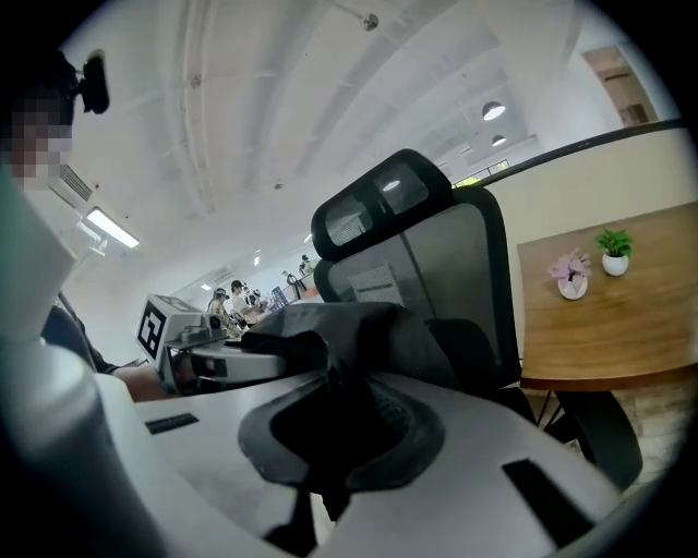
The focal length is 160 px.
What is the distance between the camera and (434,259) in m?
0.372

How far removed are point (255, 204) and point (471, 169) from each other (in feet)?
21.664

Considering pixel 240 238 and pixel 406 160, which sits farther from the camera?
pixel 240 238

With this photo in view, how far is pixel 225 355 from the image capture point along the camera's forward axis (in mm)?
123

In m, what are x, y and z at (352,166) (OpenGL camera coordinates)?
(0.094, 3.158, -4.070)

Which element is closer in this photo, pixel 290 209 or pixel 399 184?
pixel 399 184

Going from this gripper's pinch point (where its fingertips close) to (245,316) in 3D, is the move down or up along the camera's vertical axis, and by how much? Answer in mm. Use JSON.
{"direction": "down", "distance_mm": 598}

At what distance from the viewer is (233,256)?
3.835 meters

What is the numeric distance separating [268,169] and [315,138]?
116.0 centimetres

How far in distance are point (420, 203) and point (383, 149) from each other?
4839 millimetres

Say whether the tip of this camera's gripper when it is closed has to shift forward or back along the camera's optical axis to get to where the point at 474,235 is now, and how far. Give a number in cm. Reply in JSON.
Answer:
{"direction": "forward", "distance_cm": 20.2}

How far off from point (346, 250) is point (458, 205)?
306 mm

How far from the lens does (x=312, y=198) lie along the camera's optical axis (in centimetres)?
423.5

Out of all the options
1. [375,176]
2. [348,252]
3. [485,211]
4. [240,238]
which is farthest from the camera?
[240,238]

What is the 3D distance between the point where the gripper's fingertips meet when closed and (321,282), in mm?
423

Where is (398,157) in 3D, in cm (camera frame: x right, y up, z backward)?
(11.3, 27.9, -31.9)

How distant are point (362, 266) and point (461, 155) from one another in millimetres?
6389

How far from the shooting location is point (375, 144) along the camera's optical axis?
11.416 feet

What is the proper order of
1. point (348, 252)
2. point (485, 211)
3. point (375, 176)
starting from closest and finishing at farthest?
point (485, 211)
point (375, 176)
point (348, 252)

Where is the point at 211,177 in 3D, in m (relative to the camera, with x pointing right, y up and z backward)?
(-2.441, 1.802, -2.110)

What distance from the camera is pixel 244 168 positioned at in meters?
2.482

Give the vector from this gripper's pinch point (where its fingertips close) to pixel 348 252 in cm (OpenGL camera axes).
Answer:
(0.4, 13.0, -35.9)

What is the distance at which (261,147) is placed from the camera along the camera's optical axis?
89.02 inches

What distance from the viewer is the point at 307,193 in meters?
4.043

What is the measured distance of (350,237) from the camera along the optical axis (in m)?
0.437

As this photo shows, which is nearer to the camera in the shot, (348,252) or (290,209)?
(348,252)

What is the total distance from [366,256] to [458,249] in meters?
0.235
